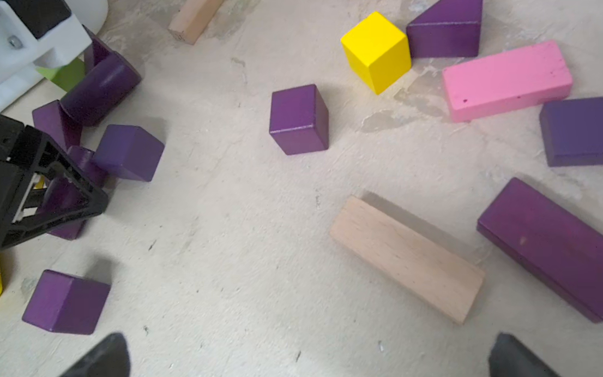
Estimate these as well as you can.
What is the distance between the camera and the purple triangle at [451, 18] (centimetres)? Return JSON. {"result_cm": 20.5}
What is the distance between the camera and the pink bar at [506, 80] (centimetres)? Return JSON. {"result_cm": 19.6}
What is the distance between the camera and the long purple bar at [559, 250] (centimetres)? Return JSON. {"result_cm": 16.3}
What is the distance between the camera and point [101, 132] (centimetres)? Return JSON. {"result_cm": 32.0}
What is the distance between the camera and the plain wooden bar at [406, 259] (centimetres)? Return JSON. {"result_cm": 18.4}
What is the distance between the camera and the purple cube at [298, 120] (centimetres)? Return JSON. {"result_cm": 21.6}
